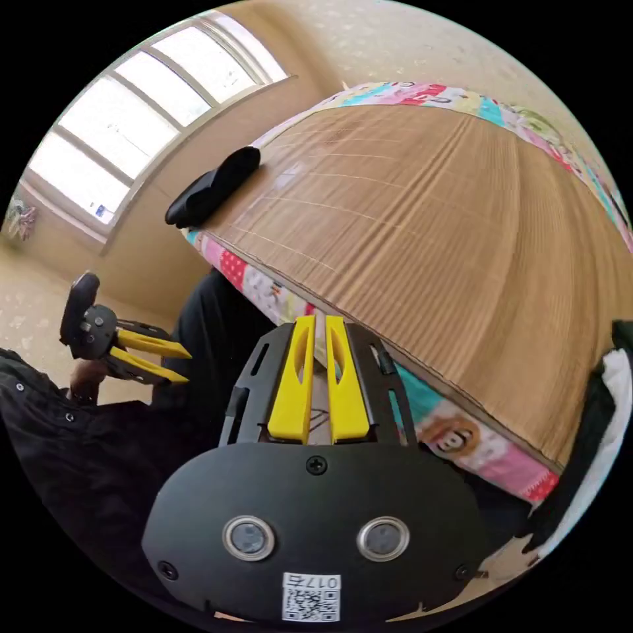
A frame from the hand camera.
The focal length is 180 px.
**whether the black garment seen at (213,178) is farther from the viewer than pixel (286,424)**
yes

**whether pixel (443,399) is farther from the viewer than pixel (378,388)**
yes

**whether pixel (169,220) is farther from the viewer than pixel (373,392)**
yes

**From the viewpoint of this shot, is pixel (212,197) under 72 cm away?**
yes

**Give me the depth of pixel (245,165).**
44.8 cm

